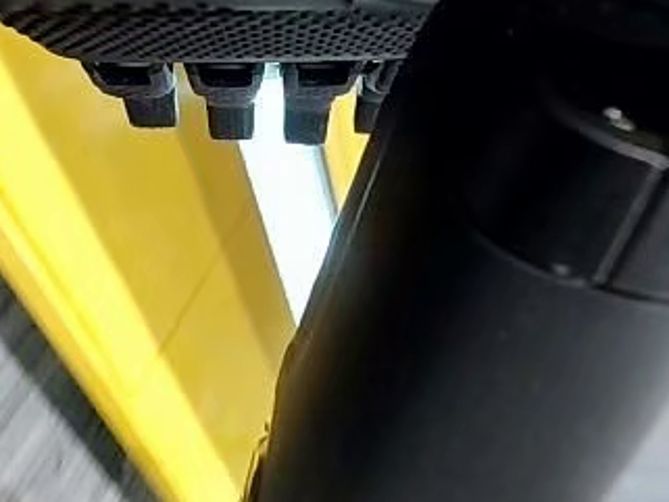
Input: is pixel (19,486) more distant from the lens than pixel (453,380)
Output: yes
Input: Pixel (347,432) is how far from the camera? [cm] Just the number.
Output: 8.0
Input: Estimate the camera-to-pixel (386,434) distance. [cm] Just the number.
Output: 7.8
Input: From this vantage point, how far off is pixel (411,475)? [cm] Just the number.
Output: 8.0
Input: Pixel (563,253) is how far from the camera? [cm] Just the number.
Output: 6.4
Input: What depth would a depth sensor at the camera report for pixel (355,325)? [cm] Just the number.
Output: 7.6
